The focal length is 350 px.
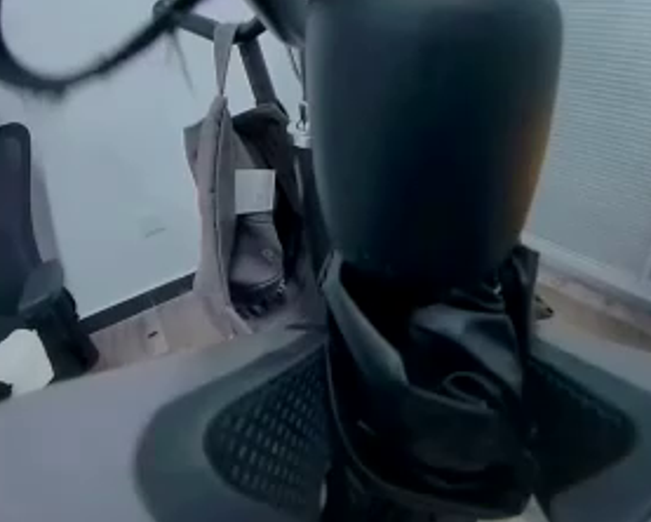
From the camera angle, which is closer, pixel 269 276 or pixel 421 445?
pixel 421 445

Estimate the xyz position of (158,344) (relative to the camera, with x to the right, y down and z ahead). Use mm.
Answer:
(-651, 340, 1425)

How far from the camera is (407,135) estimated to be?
0.245ft

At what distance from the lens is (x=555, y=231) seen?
135.6cm

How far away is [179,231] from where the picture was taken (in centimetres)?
150.5

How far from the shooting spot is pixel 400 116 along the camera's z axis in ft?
0.24

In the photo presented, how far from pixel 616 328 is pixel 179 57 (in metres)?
1.93

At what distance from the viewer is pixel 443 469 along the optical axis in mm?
103

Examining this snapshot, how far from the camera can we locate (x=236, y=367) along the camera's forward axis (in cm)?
9.1

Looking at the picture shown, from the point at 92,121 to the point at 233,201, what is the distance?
1.23 meters

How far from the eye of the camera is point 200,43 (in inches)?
45.19

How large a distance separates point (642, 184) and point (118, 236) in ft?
6.56

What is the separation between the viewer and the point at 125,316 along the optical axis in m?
1.56

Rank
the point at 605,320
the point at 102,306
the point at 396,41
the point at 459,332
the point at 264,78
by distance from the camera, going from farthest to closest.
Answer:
the point at 102,306, the point at 605,320, the point at 264,78, the point at 459,332, the point at 396,41

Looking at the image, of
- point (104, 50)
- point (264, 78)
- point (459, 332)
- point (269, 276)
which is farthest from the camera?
point (104, 50)

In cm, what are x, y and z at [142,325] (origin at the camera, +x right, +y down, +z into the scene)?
(-76.6, 29.1, 151.7)

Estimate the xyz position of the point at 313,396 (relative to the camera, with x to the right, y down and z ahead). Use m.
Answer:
(-0.004, 0.039, 0.106)

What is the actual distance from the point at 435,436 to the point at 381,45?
0.341ft

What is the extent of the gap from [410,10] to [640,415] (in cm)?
9.9

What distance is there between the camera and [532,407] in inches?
3.52

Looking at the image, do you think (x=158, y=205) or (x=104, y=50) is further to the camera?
(x=158, y=205)

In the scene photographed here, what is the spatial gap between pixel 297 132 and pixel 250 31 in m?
0.07

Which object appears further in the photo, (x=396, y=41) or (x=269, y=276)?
(x=269, y=276)
